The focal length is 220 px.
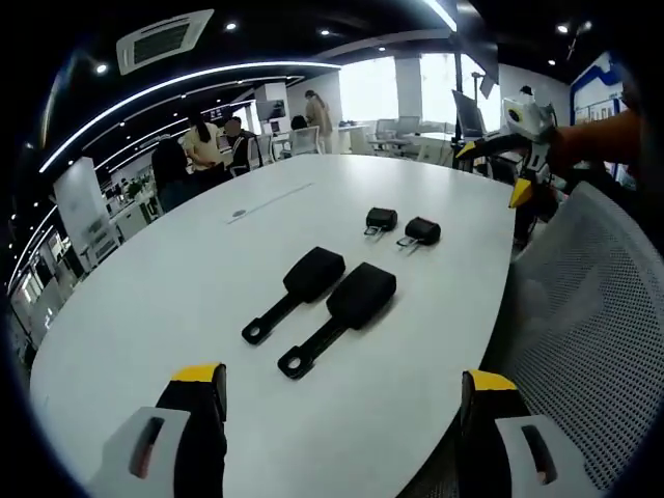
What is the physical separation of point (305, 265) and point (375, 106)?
5035 millimetres

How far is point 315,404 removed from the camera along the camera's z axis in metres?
0.179

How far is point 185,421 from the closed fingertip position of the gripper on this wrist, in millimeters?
89

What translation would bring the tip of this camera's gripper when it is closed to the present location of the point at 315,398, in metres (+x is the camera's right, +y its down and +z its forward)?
(-0.028, 0.070, 0.068)

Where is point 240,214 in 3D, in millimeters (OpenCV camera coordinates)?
(-285, -143, 563)

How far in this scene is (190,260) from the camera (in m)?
0.391

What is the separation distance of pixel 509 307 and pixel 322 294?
274mm

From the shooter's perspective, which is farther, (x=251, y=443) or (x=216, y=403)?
(x=251, y=443)

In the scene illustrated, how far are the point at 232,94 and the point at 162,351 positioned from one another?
6522 mm

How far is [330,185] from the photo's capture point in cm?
70.7

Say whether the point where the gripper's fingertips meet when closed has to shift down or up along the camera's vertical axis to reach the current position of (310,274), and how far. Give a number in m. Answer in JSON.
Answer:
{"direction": "up", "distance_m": 0.046}

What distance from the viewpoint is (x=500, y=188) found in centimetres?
70.8

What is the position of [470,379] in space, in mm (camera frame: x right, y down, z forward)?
(64, 56, 85)

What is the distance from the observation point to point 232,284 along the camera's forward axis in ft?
1.064

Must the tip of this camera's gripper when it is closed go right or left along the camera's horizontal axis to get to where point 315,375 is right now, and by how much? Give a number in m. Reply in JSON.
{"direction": "left", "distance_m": 0.030}

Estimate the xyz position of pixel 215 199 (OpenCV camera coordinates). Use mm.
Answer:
(-485, -252, 724)

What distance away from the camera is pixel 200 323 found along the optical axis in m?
0.260

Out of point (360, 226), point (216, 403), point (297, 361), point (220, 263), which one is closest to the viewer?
point (216, 403)

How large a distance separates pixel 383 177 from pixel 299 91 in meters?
5.956

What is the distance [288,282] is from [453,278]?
0.243 m

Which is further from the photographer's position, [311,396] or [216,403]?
[311,396]

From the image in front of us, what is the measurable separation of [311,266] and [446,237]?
27.8 centimetres

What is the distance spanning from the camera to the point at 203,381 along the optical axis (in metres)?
0.073

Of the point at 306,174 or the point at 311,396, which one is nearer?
the point at 311,396

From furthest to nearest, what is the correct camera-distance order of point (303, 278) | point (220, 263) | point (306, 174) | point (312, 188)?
point (306, 174), point (312, 188), point (220, 263), point (303, 278)

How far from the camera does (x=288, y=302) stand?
286mm

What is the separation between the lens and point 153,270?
376mm
